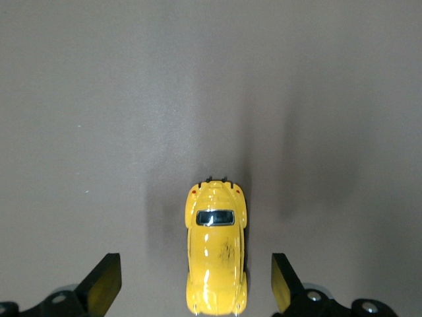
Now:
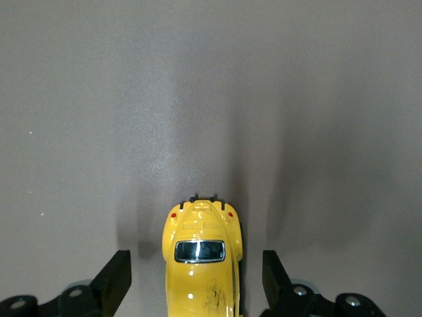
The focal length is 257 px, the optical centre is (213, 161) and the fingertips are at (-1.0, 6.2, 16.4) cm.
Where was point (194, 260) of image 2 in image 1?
[210, 223]
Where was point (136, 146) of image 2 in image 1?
[163, 138]
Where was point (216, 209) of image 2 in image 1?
[227, 188]
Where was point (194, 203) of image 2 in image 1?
[210, 183]
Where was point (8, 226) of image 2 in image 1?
[59, 200]
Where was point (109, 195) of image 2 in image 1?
[140, 177]
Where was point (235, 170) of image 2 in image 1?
[242, 158]
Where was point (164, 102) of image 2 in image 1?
[186, 104]
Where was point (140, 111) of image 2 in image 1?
[167, 110]
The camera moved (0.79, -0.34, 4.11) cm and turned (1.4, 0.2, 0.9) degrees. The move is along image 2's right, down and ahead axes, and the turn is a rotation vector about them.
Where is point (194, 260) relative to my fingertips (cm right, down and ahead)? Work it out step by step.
In image 1: (210, 223)
Lens distortion: small
With the camera's turn undone = (210, 223) rotated by (-1.4, -0.2, -0.9) degrees = (210, 230)
Disparity in y = 230 - 260 = -30 px
Pixels from centre = 230 - 161 = 69 px
Depth = (focal length * move down - pixels from centre * move ahead) / disparity = (257 * (-0.34) - 69 * 4.11) / (-30) = (-87.38 - 283.59) / (-30) = -370.97 / (-30) = 12.4 cm
Right of the camera = (x - centre x) * depth / focal length = (194 - 213) * 12.4 / 257 = -0.9 cm
Down from the camera = (y - centre y) * depth / focal length = (260 - 161) * 12.4 / 257 = 4.8 cm
From the fingertips = (right, down, depth) - fingertips = (-0.9, 4.8, 12.4) - (-1.0, 6.2, 16.4) = (0.1, -1.4, -4.0) cm
Between the fingers? maybe
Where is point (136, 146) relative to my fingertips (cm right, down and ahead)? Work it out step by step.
In image 1: (163, 138)
Lens distortion: small
With the camera's turn undone = (163, 138) rotated by (-1.4, -0.2, -0.9) degrees = (162, 145)
Disparity in x = 162 - 136 = 26 px
Pixels from centre = 162 - 213 = -51 px
Depth = (focal length * move right - pixels from centre * move ahead) / disparity = (257 * 0.79 - (-51) * 4.11) / 26 = (203.03 - (-209.61)) / 26 = 412.64 / 26 = 15.9 cm
Right of the camera = (x - centre x) * depth / focal length = (136 - 213) * 15.9 / 257 = -4.8 cm
Down from the camera = (y - centre y) * depth / focal length = (146 - 161) * 15.9 / 257 = -0.9 cm
From the fingertips = (right, down, depth) - fingertips = (-4.8, -0.9, 15.9) - (-1.0, 6.2, 16.4) = (-3.8, -7.1, -0.5) cm
Between the fingers? no
